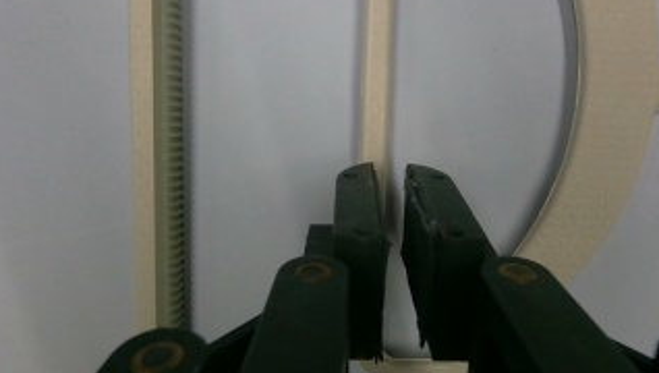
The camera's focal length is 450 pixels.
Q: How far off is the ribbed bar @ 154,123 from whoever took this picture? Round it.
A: 11 centimetres.
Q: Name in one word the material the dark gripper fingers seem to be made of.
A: Plastic
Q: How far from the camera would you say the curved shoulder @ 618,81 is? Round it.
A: 11 centimetres.
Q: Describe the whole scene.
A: A dark two-fingered gripper reaches in from the bottom over a pale, plain surface. Beige strips run up the left and middle, with a ribbed edge along the left one, and a broad beige curve sits on the right.
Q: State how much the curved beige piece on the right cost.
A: Can't tell from the photo.
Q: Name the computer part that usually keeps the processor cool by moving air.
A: The fan
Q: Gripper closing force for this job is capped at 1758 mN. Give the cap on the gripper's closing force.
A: 1758 mN
